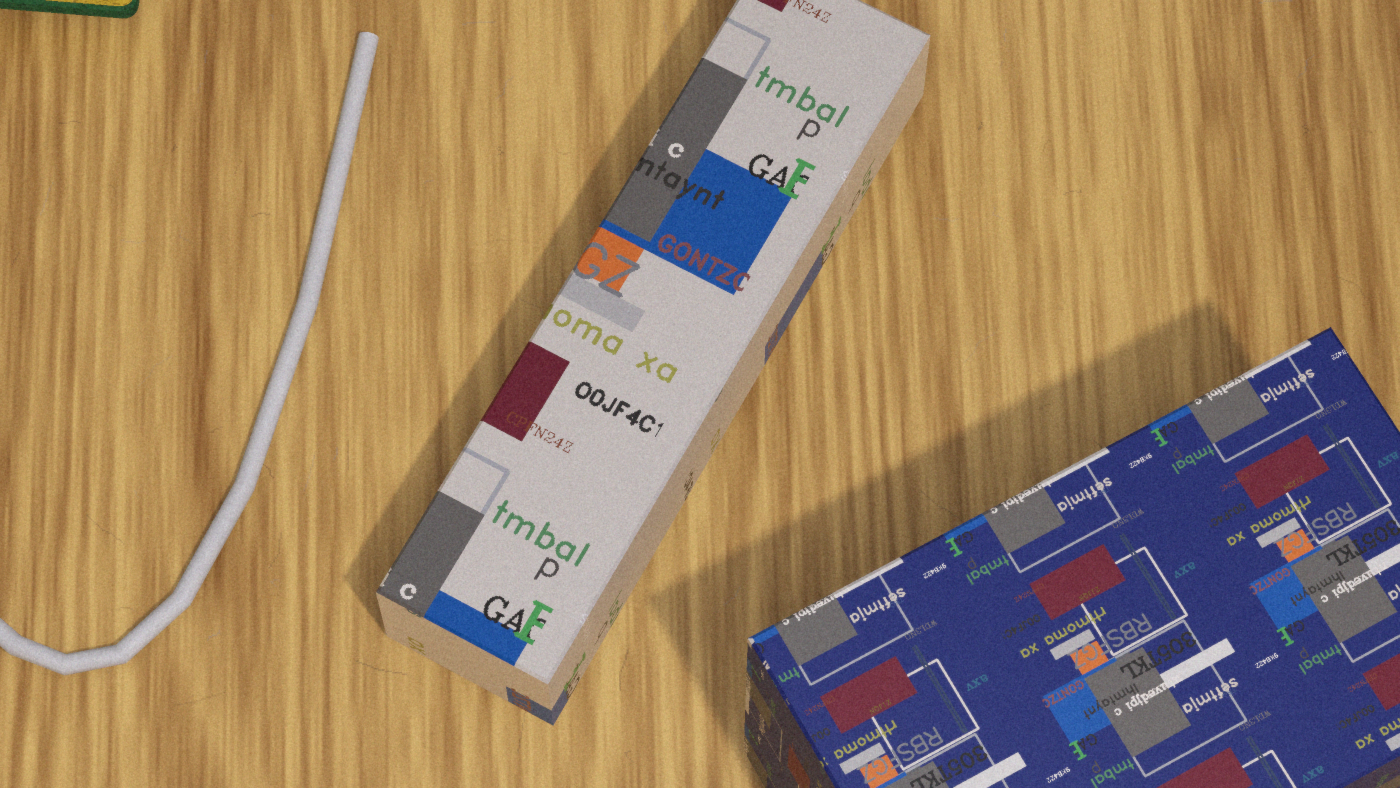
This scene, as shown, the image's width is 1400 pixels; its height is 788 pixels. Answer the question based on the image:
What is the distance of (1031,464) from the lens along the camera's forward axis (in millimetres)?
952

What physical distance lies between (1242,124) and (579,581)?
210 millimetres

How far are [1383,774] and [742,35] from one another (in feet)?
0.788

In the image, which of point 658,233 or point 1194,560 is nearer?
point 1194,560

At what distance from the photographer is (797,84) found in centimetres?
94.8

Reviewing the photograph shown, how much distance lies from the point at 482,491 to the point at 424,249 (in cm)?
8.5

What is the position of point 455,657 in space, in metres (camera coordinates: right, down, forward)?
(-0.057, 0.061, 0.920)

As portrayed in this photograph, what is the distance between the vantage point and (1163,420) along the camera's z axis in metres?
0.859

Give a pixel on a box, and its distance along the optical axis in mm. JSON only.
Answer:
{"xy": [652, 346], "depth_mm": 924}

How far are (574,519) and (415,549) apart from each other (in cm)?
3.7

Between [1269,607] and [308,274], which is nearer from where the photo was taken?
[1269,607]

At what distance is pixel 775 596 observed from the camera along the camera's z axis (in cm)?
94.1

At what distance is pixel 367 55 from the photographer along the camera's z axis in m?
0.985

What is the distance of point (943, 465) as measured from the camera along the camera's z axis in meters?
0.952

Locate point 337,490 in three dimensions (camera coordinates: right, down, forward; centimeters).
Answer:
(-8.7, 2.3, 95.0)

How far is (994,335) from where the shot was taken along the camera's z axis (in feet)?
3.162

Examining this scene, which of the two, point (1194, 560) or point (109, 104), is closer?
point (1194, 560)

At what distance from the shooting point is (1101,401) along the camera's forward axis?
3.142 feet
